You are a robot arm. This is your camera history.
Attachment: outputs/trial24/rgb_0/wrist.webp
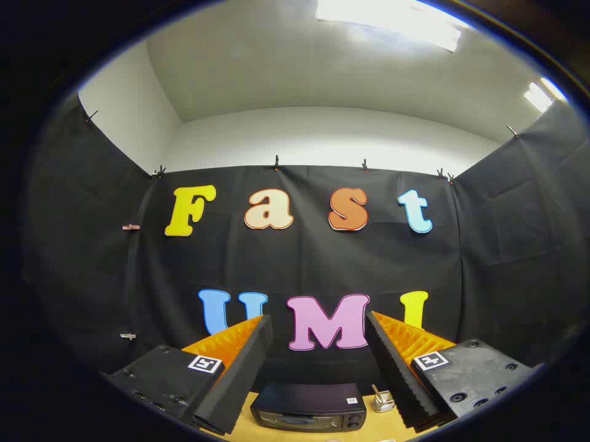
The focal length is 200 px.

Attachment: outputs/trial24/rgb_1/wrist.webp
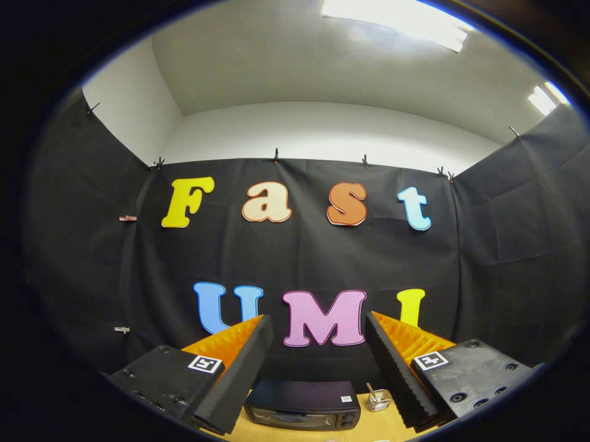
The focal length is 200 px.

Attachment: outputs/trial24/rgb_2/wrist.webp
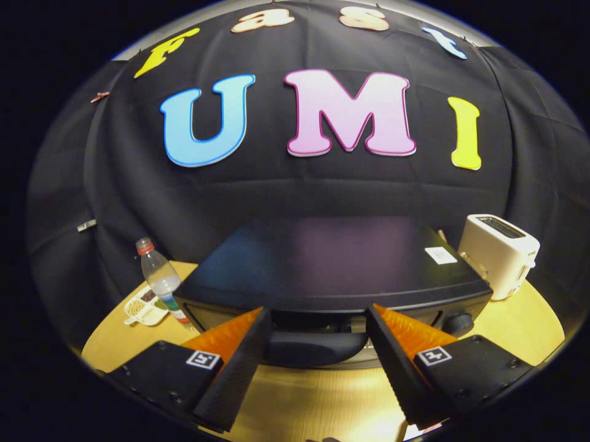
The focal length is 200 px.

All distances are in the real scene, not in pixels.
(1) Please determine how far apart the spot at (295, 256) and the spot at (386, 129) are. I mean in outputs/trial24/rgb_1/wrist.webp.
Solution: roughly 144.1 centimetres
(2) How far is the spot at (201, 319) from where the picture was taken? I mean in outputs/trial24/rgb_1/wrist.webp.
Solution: roughly 67.6 centimetres
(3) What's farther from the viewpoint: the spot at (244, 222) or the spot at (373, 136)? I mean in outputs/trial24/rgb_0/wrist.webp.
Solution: the spot at (373, 136)
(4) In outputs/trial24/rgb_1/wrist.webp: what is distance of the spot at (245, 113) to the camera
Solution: roughly 154.0 centimetres
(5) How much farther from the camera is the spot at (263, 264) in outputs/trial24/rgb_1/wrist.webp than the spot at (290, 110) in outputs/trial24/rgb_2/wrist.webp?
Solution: 31.9 centimetres
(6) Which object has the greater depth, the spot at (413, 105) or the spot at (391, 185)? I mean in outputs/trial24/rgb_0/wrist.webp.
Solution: the spot at (413, 105)
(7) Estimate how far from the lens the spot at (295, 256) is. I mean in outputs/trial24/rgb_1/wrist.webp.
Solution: roughly 76.6 centimetres
